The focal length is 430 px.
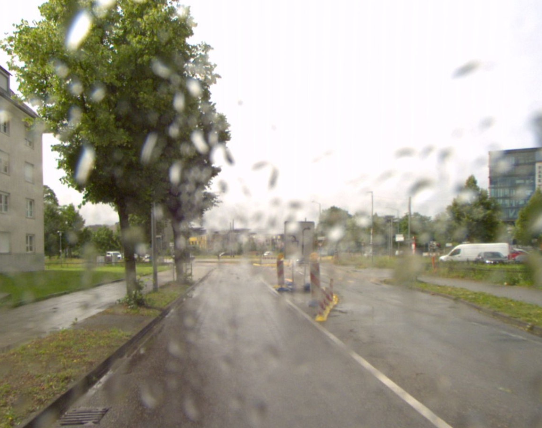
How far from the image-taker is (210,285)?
2244 cm

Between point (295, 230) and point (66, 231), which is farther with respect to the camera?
point (66, 231)

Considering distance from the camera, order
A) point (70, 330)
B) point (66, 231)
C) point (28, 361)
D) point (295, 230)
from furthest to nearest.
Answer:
point (66, 231)
point (295, 230)
point (70, 330)
point (28, 361)

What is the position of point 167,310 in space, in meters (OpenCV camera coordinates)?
(-3.06, 2.81, 11.90)

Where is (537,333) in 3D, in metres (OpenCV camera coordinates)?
(5.02, 2.33, 8.58)

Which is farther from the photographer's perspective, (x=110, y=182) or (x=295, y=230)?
(x=295, y=230)

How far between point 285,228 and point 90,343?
1175cm

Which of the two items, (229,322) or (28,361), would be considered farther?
(229,322)

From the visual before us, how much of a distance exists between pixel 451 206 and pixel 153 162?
78216 mm

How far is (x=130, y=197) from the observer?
1086 cm

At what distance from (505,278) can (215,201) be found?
13.2 meters

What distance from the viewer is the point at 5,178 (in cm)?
2755

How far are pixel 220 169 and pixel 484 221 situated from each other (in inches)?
2700

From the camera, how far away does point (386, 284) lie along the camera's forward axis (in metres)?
21.8

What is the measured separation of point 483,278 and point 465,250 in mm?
31065

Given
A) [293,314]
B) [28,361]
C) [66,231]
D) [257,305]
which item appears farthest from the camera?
[66,231]

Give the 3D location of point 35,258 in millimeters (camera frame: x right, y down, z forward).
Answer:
(-18295, 3425, 31224)

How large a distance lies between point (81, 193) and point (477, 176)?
83.0 m

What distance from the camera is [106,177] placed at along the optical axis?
10.7 m

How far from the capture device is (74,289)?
16.1 metres

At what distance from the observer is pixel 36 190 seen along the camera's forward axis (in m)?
32.0

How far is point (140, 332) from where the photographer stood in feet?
27.5

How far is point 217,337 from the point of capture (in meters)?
8.24
